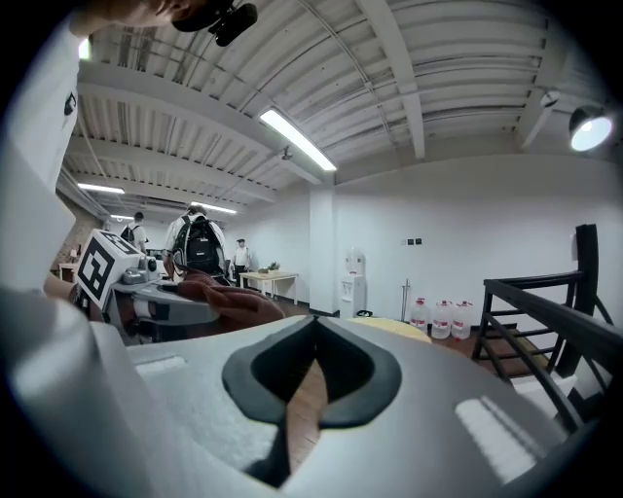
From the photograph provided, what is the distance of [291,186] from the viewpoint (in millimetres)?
3588

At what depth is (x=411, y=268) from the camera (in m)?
1.972

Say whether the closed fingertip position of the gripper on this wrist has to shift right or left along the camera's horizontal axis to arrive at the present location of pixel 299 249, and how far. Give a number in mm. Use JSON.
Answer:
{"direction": "left", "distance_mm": 358}

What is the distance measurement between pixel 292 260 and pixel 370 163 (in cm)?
261.3

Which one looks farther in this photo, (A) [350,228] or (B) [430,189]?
(A) [350,228]

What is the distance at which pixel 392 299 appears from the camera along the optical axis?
209.5cm

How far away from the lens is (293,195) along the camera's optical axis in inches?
139.24

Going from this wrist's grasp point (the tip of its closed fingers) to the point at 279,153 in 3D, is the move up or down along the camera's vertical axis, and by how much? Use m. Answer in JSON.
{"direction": "up", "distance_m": 1.257}

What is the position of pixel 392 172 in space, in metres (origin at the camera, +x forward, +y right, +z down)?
(2.168, 1.304, -1.213)

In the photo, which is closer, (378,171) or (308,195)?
(378,171)

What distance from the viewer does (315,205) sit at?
9.386ft

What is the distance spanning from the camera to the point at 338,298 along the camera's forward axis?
8.536 ft

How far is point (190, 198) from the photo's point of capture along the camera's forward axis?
3402mm

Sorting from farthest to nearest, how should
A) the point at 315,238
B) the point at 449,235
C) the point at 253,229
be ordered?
the point at 253,229, the point at 315,238, the point at 449,235

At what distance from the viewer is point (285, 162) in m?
2.066

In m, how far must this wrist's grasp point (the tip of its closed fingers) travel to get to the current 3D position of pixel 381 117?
2.385

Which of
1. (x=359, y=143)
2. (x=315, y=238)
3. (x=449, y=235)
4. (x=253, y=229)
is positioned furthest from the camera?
(x=253, y=229)

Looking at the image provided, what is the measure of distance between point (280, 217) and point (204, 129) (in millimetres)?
2547

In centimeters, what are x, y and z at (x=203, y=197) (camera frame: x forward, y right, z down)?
(371.2, -336.4, -140.9)

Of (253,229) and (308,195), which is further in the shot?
(253,229)

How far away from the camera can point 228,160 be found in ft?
7.701

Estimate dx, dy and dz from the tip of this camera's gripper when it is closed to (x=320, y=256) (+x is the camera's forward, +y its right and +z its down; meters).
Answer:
(2.611, 0.108, 0.167)

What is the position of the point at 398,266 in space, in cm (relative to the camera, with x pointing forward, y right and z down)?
(209.3, 129.2, 33.5)

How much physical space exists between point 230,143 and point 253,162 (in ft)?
2.077

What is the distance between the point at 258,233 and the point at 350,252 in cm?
311.0

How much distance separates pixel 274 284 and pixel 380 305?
274.0 cm

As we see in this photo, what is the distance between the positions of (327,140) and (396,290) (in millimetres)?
2593
